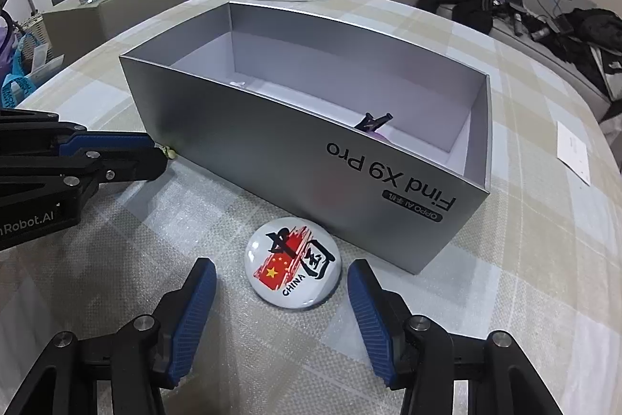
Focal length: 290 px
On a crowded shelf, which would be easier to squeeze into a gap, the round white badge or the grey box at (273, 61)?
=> the round white badge
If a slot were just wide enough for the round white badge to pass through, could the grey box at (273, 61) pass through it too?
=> no
